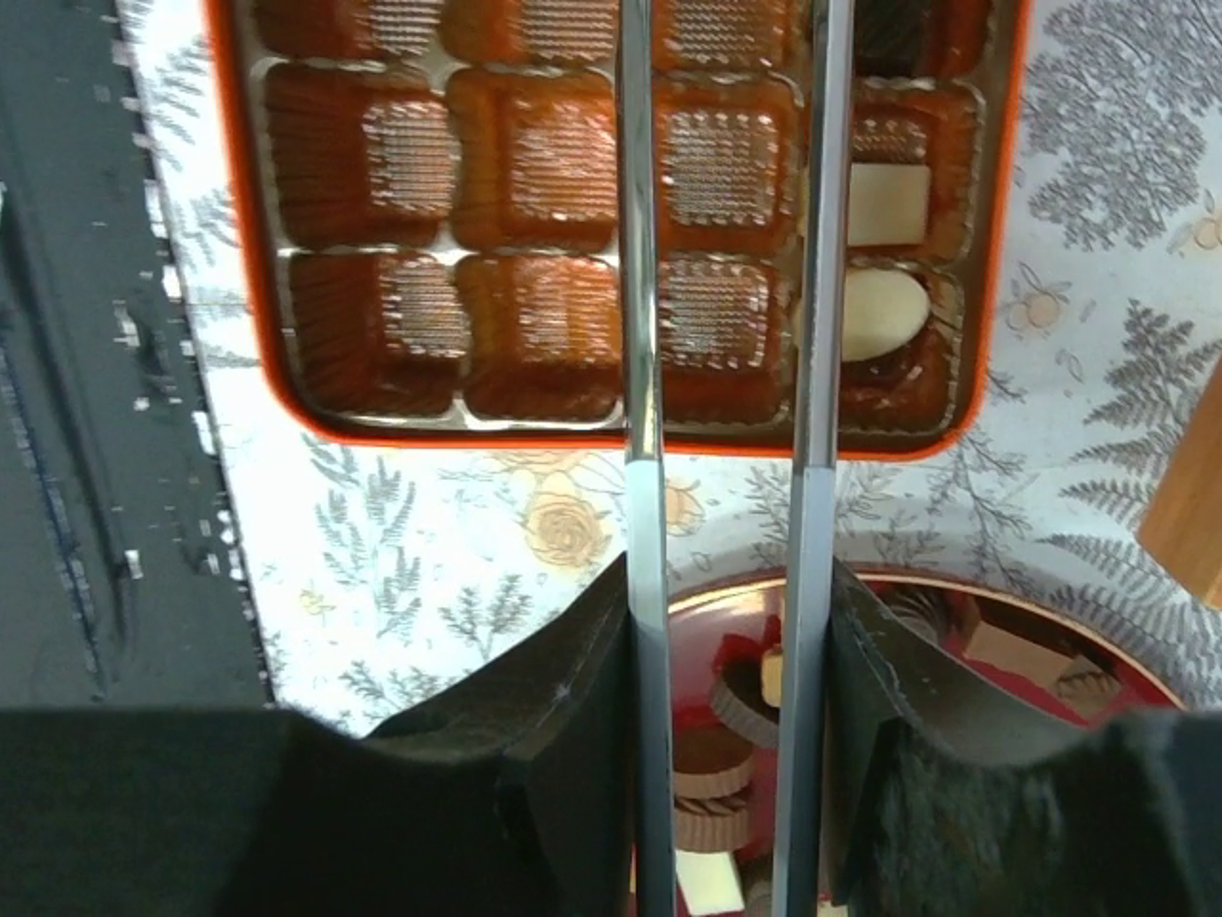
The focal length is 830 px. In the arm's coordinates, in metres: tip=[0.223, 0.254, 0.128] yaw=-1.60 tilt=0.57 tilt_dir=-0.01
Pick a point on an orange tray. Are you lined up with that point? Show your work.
Orange tray: pixel (421, 109)
Going straight down, the gripper lands at: (737, 462)
Gap right in the picture ≈ -0.087 m
Gap up in the picture ≈ 0.089 m
Picture right, in the arm's axes = (cos(yaw), sin(yaw)) = (cos(-1.60), sin(-1.60)) = (-0.029, -1.000)
Picture up, in the arm's axes = (-sin(yaw), cos(yaw)) = (1.000, -0.029)
Move = gap right × picture right + gap up × picture up = -0.087 × (-0.029, -1.000) + 0.089 × (1.000, -0.029) = (0.092, 0.084) m
New position = tip + move = (0.223, 0.254) + (0.092, 0.084) = (0.315, 0.338) m
Length of the move = √(0.092² + 0.084²) = 0.125 m
Lined up (within 0.02 m)? 0.125 ≥ 0.02, so no
